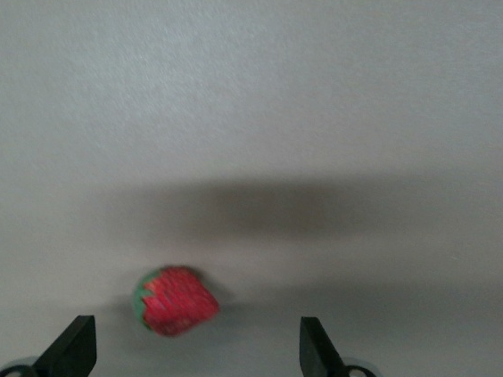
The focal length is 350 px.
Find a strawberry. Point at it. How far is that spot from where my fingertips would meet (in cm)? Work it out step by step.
Where the fingertips would meet: at (198, 324), depth: about 16.4 cm
Strawberry: at (173, 301), depth: about 15.8 cm
Forward = object depth - fingertip depth = 15.8 - 16.4 = -0.6 cm
Right of the fingertips: about -1.1 cm
Down from the fingertips: about -1.3 cm
Distance = sqrt(forward^2 + right^2 + down^2) = sqrt((-0.6)^2 + (-1.1)^2 + (-1.3)^2) = 1.8 cm
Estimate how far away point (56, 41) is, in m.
0.159
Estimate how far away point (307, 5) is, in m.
0.154
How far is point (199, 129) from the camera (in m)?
0.163
